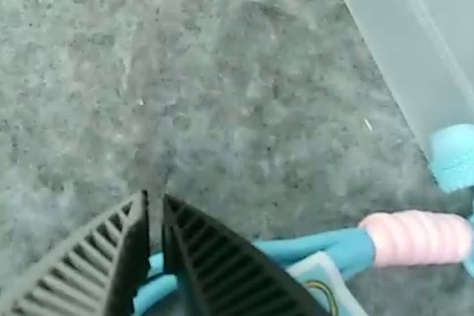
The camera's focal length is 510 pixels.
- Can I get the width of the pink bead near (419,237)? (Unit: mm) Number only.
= 15
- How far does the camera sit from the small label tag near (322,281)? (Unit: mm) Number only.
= 123
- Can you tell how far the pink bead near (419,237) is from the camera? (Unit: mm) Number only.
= 142
